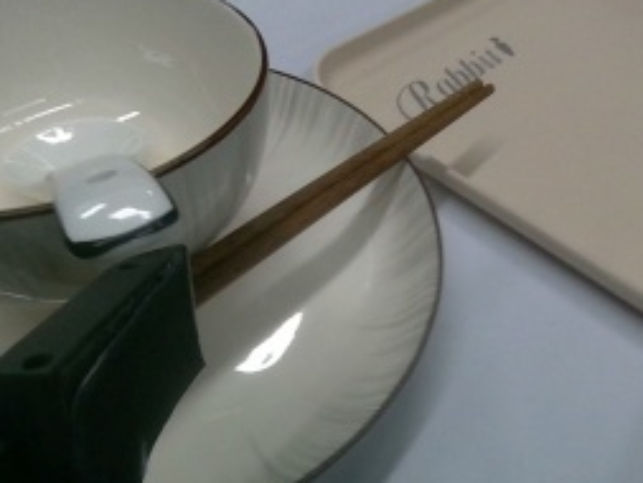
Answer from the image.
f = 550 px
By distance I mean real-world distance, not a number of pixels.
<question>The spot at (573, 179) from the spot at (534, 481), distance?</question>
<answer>roughly 5.4 inches</answer>
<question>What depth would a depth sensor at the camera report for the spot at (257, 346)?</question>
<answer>roughly 6.8 inches</answer>
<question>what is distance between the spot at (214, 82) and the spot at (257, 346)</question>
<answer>roughly 3.3 inches</answer>
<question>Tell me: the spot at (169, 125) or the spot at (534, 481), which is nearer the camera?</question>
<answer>the spot at (534, 481)</answer>
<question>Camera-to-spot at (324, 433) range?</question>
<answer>roughly 5.6 inches</answer>
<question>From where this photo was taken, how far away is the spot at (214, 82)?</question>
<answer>roughly 7.0 inches</answer>
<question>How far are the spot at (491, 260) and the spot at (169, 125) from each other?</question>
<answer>roughly 5.0 inches</answer>
